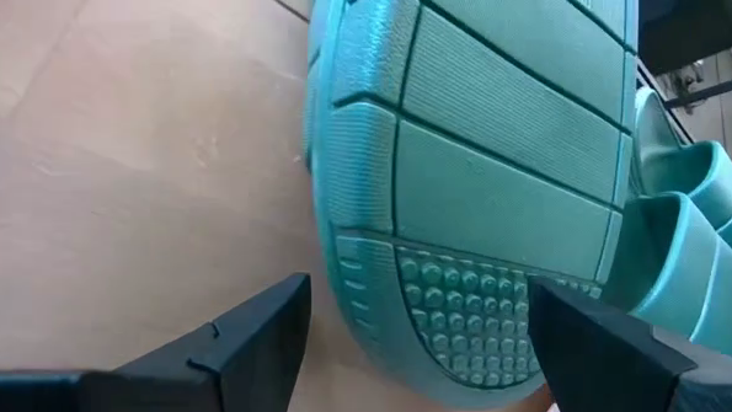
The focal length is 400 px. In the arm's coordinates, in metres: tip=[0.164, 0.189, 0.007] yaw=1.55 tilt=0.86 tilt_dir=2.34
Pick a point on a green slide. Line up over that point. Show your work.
Green slide: pixel (486, 185)
Where the gripper would land: (426, 294)
Gap right in the image: about -0.003 m
Gap up in the image: about 0.025 m
Image right, in the arm's axes = (cos(yaw), sin(yaw)) = (cos(1.55), sin(1.55)) = (0.021, 1.000)
Image up, in the arm's axes = (-sin(yaw), cos(yaw)) = (-1.000, 0.021)
Move = gap right * image right + gap up * image up = -0.003 * (0.021, 1.000) + 0.025 * (-1.000, 0.021) = (-0.025, -0.002) m
New position = tip + move = (0.164, 0.189) + (-0.025, -0.002) = (0.139, 0.187) m
Distance to move = sqrt((-0.025)^2 + (-0.002)^2) = 0.025 m
Lined up to begin with (within 0.02 m)? 0.025 >= 0.02, so no
